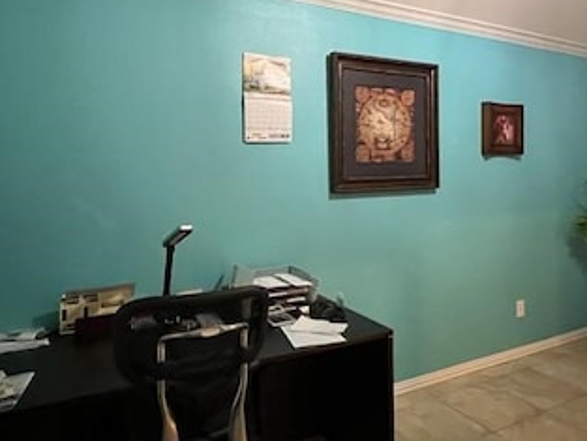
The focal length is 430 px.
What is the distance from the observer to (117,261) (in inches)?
77.9

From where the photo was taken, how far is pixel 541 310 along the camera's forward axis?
312cm

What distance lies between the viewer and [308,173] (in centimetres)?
229

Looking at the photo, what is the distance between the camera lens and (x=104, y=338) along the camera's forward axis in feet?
5.91

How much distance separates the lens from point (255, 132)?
2.14 metres

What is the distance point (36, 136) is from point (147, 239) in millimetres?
609

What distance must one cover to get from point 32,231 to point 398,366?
6.67 ft

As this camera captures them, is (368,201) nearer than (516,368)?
Yes

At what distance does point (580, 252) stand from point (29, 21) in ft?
12.4

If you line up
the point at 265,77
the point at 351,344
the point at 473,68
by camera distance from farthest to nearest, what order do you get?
the point at 473,68, the point at 265,77, the point at 351,344

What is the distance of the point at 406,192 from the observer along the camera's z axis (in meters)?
2.55

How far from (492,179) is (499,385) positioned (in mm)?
1283

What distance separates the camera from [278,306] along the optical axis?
200 cm

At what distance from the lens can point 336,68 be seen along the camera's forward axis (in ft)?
7.29

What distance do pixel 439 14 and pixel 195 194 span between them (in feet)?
5.97

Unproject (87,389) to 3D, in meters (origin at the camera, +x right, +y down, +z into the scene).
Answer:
(-0.60, 0.47, 1.42)

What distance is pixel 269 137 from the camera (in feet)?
7.10

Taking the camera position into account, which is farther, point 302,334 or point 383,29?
point 383,29

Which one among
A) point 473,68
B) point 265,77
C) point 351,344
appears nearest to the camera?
point 351,344

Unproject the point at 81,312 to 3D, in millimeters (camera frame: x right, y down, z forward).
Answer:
(-810, 328, 1828)

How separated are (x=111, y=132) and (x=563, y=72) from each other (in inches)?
125

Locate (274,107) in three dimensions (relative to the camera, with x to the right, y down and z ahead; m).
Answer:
(-0.08, -0.60, 2.15)

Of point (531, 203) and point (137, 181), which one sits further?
point (531, 203)
